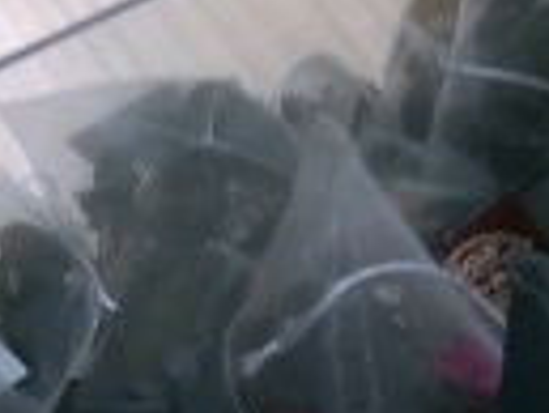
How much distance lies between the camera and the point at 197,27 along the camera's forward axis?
142 millimetres

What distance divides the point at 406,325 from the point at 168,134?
65 mm

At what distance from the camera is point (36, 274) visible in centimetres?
14.9

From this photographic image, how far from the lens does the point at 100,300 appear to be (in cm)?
15.1

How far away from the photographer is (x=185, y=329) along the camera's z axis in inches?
3.21

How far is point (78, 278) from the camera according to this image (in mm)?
152

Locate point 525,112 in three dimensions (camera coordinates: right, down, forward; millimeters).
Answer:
(37, -14, 138)

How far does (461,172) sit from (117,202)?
0.181 feet

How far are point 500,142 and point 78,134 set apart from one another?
0.064m

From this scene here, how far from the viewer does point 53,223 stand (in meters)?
0.152

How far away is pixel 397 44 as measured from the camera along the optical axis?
154mm

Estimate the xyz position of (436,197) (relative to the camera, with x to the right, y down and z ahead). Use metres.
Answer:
(0.024, -0.001, 0.136)

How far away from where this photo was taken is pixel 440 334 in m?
0.094

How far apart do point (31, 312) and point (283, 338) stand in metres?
0.068

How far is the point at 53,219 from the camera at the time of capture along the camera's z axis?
0.152 metres

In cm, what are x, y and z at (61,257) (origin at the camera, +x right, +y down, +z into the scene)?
(-3.5, 0.9, 15.2)
